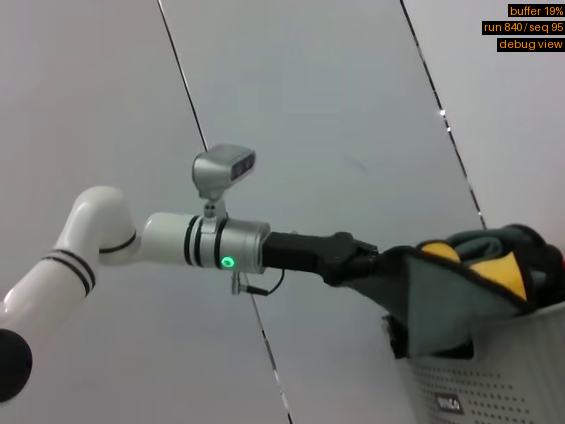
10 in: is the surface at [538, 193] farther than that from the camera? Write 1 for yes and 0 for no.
1
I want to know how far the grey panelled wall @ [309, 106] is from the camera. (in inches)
32.7 in
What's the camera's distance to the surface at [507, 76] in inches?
27.3 in
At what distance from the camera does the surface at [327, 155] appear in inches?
32.6 in
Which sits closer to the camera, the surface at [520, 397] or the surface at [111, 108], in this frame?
The surface at [520, 397]
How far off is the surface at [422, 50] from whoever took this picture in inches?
33.7 in
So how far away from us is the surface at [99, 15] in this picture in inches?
30.9 in
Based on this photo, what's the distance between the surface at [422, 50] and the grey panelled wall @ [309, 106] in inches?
8.0 in
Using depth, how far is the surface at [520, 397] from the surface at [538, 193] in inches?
13.0 in
